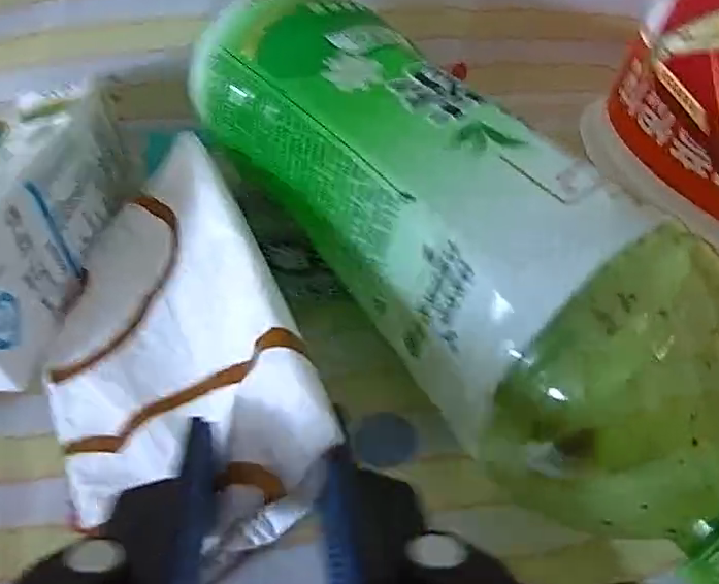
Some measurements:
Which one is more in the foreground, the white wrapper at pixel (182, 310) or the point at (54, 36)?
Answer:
The white wrapper at pixel (182, 310).
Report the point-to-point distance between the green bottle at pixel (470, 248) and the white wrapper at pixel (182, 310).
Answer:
7 cm.
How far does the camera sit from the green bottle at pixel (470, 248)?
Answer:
12 cm.
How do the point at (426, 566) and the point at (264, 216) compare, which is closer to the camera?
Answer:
The point at (426, 566).
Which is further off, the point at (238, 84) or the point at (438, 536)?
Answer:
The point at (238, 84).
